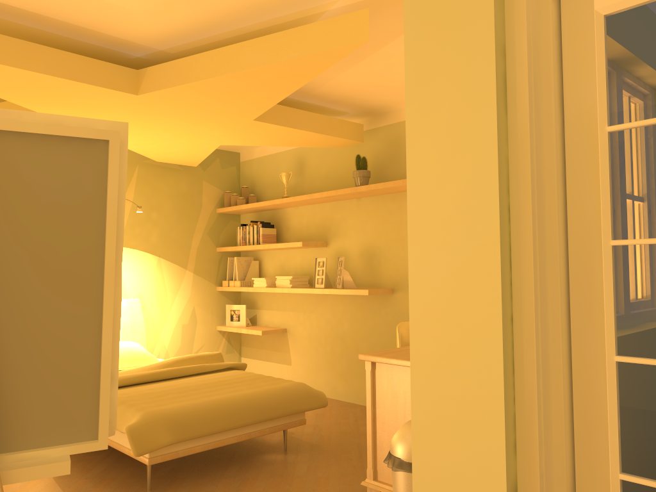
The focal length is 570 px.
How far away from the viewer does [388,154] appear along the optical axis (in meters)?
4.59

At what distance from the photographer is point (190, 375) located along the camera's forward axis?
3889mm

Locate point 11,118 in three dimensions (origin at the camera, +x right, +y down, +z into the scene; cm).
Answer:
(-61, -24, 109)

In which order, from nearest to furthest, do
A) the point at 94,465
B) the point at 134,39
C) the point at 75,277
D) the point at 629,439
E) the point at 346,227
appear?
the point at 75,277
the point at 629,439
the point at 134,39
the point at 94,465
the point at 346,227

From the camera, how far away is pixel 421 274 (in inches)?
73.6

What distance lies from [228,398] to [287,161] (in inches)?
113

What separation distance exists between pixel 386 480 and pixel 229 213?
12.5 feet

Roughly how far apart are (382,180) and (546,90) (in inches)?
115

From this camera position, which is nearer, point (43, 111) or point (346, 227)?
point (43, 111)

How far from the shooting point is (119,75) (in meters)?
3.22

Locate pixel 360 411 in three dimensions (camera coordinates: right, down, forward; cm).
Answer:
(26, 132, 453)

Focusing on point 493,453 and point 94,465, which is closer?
point 493,453

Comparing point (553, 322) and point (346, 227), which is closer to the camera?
point (553, 322)

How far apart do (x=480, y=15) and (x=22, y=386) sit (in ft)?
5.18

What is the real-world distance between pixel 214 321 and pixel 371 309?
188 centimetres

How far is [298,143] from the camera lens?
15.0ft

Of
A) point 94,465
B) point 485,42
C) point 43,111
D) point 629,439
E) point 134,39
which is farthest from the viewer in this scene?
point 43,111

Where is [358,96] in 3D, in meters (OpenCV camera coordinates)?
(0.22, -1.10, 4.17)

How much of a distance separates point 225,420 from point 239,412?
10cm

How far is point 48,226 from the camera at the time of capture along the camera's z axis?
114cm

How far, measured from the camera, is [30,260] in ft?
3.73

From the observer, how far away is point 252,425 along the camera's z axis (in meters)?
3.25

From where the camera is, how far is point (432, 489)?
71.7 inches
